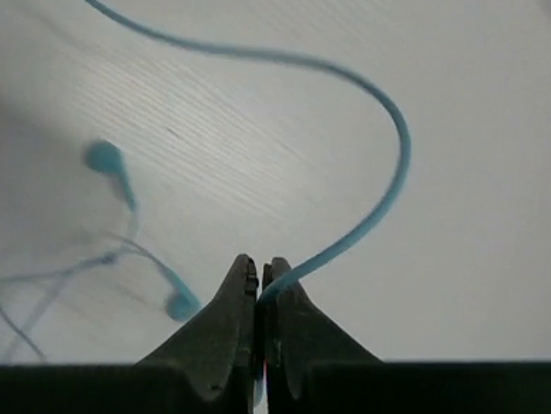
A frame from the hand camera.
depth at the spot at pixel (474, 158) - 38 cm
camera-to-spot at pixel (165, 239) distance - 31 cm
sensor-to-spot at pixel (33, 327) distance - 29 cm
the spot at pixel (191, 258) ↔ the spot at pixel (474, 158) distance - 20 cm
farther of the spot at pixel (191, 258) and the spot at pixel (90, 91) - the spot at pixel (191, 258)
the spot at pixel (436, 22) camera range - 34 cm
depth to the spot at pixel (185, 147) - 30 cm
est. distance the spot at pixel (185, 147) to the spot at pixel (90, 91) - 6 cm
